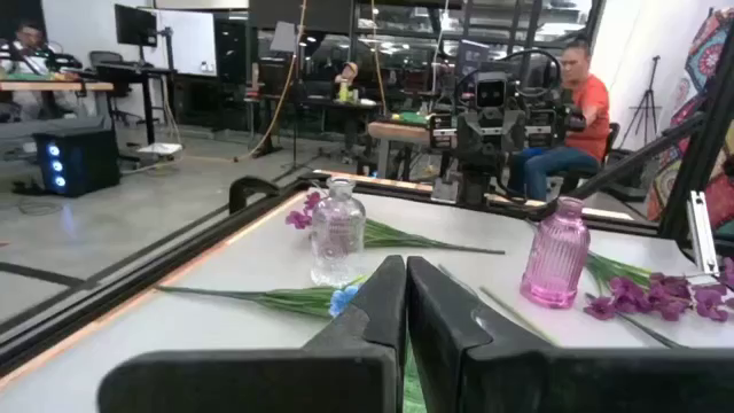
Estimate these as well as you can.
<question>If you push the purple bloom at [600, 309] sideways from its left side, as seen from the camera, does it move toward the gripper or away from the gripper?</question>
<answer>away from the gripper</answer>
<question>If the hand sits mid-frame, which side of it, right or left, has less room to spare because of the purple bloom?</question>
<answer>right</answer>
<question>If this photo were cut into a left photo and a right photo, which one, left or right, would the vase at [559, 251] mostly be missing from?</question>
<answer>left</answer>
